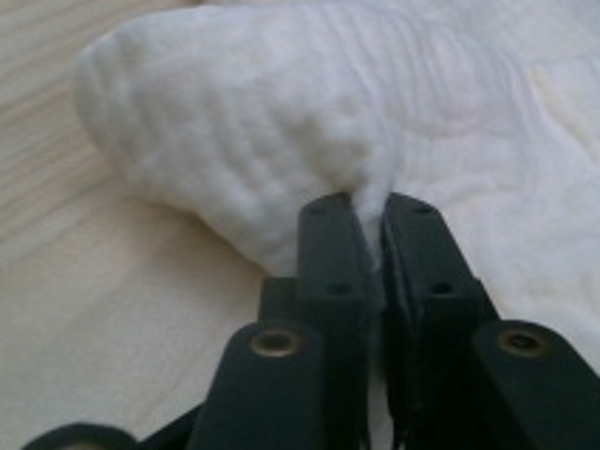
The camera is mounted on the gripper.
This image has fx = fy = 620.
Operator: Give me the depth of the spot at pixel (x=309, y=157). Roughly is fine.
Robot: 99 mm
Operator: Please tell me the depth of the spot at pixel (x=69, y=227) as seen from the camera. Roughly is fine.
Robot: 116 mm
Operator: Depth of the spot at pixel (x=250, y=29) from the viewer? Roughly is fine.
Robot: 97 mm
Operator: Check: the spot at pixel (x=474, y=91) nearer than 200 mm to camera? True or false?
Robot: True
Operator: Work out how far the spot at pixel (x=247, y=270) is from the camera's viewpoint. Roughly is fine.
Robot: 103 mm
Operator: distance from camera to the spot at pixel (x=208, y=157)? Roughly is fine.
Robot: 97 mm
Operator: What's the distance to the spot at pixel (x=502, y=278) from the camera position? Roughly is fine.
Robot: 110 mm
